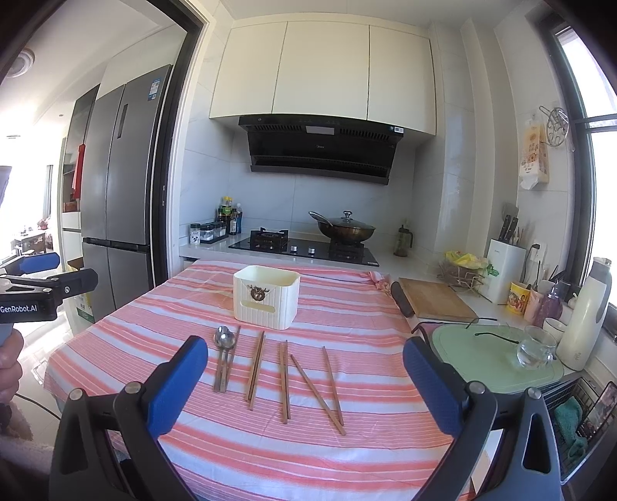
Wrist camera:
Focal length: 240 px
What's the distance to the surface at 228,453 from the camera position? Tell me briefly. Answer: The surface at 228,453 appears at a camera distance of 241 millimeters.
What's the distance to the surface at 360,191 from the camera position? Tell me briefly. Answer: The surface at 360,191 appears at a camera distance of 1475 millimeters.
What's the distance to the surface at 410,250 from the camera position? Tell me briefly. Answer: The surface at 410,250 appears at a camera distance of 1339 millimeters.
